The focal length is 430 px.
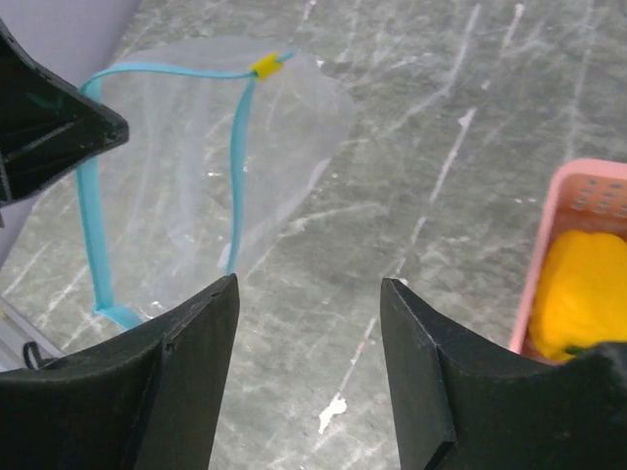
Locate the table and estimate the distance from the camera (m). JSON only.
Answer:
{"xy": [491, 98], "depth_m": 0.389}

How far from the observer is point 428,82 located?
0.42 m

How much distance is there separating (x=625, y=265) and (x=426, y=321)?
0.841 feet

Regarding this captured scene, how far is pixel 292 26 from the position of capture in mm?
497

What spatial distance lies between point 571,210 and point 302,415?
0.29 metres

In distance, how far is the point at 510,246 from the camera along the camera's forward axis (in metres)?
0.35

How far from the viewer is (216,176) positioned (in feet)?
1.61

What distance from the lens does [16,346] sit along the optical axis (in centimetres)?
55.2

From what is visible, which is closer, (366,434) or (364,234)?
(366,434)

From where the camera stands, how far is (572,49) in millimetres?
370

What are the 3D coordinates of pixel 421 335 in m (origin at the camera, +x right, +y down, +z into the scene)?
(0.023, 0.021, 0.089)

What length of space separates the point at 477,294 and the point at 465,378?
0.32m

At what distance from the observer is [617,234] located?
325 millimetres

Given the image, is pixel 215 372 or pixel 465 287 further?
pixel 465 287

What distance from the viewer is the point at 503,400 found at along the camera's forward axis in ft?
0.16

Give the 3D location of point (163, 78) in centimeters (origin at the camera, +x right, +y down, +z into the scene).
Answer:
(-19.7, -20.5, 55.9)

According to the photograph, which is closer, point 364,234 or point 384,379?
point 384,379

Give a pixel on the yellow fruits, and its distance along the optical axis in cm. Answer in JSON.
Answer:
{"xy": [589, 295], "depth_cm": 26.6}
